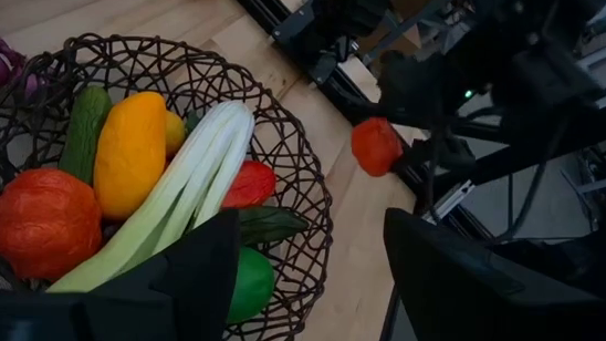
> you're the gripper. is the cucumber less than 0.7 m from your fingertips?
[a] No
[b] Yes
b
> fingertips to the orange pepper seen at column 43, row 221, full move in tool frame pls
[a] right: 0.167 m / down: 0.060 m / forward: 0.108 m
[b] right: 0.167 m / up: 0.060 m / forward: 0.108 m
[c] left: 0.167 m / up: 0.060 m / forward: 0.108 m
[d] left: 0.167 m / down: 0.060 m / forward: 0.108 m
d
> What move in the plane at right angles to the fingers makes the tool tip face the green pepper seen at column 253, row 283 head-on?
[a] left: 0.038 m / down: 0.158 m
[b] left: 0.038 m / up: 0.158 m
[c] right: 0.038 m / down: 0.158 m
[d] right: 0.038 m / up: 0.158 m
a
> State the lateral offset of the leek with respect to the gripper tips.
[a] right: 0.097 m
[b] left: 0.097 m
b
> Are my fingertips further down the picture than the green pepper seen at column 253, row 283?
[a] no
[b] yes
a
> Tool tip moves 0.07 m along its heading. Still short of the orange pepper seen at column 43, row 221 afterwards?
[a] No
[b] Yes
b
